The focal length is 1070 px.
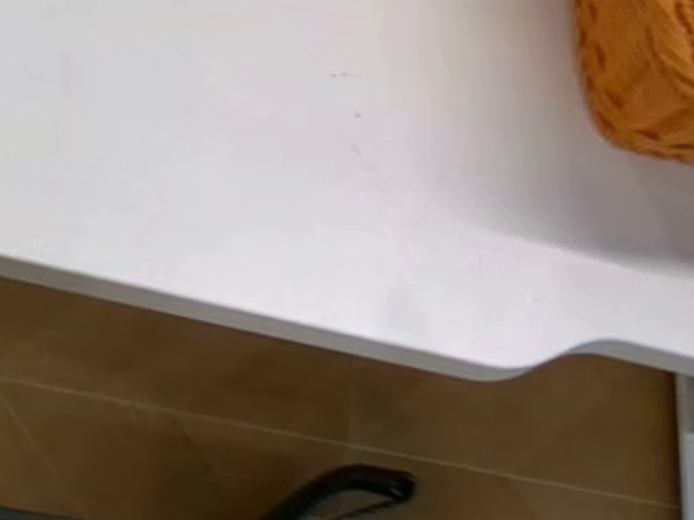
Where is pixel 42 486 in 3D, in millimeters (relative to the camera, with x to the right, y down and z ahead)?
(-298, 221, 1007)

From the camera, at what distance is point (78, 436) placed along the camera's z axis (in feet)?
3.415

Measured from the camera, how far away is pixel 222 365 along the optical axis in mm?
1130

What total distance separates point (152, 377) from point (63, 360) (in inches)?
3.67

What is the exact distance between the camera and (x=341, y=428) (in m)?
1.155

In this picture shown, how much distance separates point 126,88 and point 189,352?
74.0 centimetres

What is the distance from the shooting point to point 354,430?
1.162 metres

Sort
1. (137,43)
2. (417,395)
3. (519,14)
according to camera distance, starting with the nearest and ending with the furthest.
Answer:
(137,43) < (519,14) < (417,395)

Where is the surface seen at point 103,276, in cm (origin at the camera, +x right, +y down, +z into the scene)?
(-8.6, 0.6, 37.1)

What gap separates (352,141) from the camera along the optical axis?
43.7 cm

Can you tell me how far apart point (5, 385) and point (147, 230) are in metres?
0.714

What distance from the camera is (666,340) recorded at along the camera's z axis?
1.510 feet

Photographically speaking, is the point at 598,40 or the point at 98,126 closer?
the point at 98,126

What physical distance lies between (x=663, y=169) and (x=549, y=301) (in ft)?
0.326

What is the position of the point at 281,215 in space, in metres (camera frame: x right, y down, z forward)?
(-0.026, -0.016, 0.409)

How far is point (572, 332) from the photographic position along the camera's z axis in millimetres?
442

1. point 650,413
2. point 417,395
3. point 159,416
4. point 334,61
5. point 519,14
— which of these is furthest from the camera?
point 650,413

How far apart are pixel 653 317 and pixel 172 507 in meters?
0.700

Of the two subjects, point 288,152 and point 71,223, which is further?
point 288,152

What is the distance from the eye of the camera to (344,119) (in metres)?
0.439

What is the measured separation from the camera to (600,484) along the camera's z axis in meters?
1.260

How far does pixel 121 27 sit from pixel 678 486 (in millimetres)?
1074

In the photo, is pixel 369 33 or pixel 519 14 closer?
pixel 369 33
